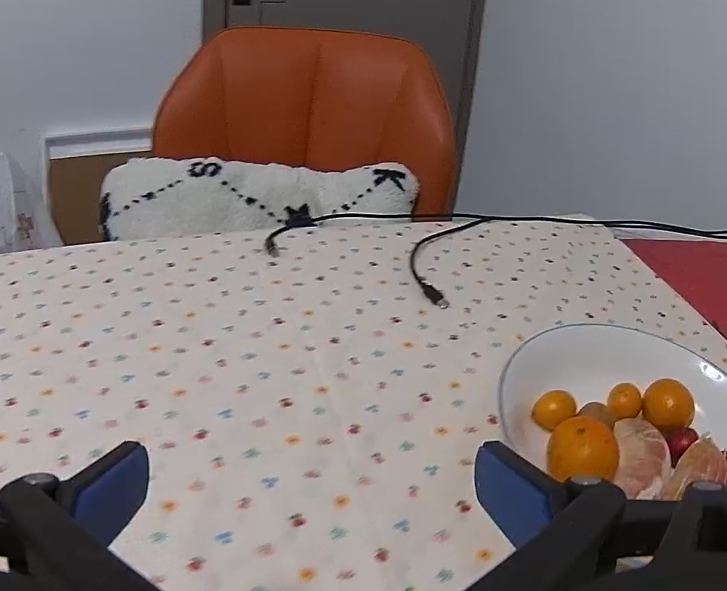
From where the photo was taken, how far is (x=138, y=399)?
32.0 centimetres

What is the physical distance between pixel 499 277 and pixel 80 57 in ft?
4.741

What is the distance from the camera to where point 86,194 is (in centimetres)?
147.7

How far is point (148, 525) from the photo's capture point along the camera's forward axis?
245 millimetres

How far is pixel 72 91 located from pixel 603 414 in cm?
163.1

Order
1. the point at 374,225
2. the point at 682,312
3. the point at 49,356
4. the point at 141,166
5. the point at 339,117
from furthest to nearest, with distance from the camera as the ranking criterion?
the point at 339,117
the point at 141,166
the point at 374,225
the point at 682,312
the point at 49,356

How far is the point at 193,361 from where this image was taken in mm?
357

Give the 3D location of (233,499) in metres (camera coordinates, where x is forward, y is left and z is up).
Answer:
(0.268, 0.065, -0.104)

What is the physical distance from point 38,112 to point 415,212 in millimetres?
1260

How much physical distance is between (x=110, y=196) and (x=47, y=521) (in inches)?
31.23

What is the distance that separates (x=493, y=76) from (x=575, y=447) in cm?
161.7

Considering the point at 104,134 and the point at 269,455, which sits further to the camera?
the point at 104,134

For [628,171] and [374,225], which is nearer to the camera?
[374,225]

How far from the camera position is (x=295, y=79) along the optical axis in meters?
0.865

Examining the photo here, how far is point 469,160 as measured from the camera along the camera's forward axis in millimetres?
1859

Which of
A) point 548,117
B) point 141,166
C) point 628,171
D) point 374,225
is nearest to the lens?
point 374,225

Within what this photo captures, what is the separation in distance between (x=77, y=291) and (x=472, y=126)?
163.2 cm

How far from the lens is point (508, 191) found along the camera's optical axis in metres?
1.660

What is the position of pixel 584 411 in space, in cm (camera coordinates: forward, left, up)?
(31.2, -13.3, -6.7)

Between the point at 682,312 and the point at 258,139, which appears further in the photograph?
the point at 258,139

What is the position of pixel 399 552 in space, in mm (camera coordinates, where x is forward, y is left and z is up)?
(252, -19, -124)

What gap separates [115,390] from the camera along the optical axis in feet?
1.064

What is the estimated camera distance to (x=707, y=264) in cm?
60.6
